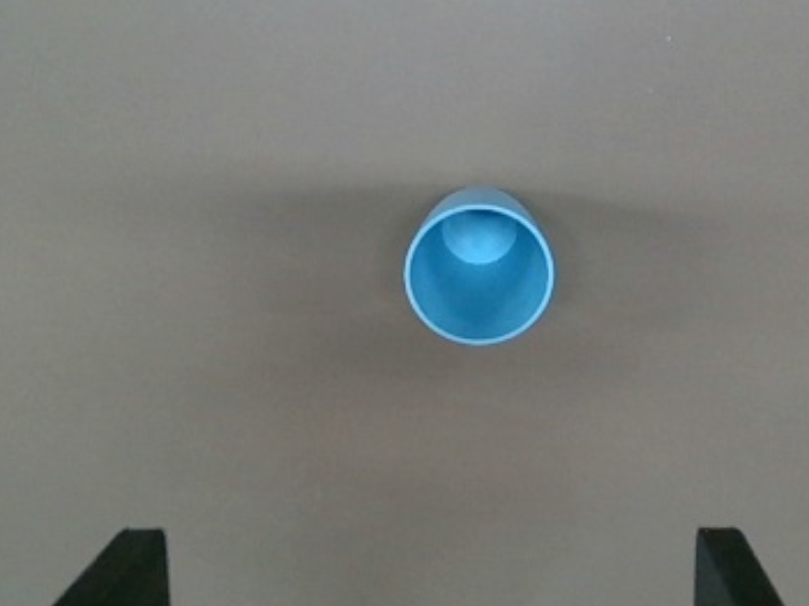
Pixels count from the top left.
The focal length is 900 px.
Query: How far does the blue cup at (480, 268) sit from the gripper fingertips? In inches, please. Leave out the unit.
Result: 16.2
